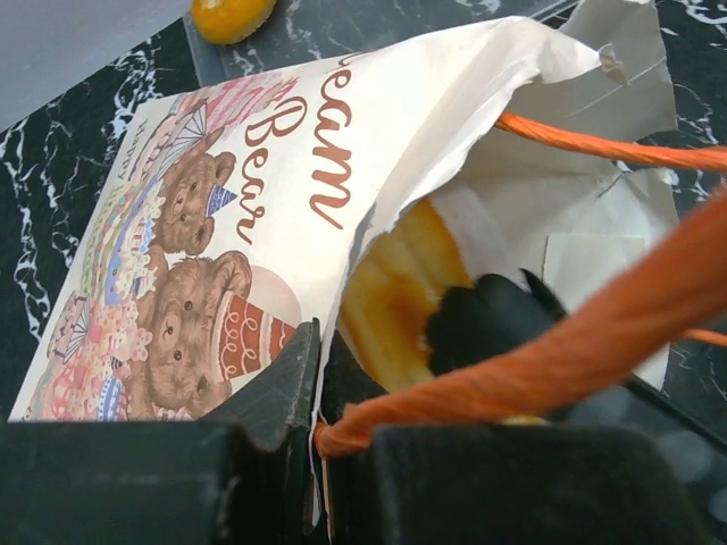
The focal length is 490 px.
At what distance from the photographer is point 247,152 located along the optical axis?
0.628 ft

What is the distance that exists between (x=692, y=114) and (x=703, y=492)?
0.247m

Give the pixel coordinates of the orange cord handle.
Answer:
[649, 284]

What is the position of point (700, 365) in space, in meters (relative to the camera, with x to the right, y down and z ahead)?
(0.171, 0.047, 0.261)

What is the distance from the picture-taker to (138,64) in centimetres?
47.8

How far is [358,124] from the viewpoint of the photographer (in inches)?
6.36

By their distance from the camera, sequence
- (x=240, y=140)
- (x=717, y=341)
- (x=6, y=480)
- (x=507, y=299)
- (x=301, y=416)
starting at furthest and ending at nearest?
(x=717, y=341) → (x=240, y=140) → (x=507, y=299) → (x=301, y=416) → (x=6, y=480)

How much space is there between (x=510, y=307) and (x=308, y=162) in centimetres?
8.6

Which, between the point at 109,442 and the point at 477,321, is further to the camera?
the point at 477,321

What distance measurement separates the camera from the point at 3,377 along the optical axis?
38.8cm

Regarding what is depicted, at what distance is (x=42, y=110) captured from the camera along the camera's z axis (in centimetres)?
49.9

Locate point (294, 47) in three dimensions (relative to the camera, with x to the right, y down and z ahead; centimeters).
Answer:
(-6.0, -19.5, 42.1)

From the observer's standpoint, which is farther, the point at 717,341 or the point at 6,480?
the point at 717,341

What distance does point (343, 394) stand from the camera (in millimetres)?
90

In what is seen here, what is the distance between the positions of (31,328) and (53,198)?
129 millimetres

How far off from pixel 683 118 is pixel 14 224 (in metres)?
0.552

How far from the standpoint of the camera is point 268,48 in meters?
0.430

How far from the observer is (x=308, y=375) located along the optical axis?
3.93 inches
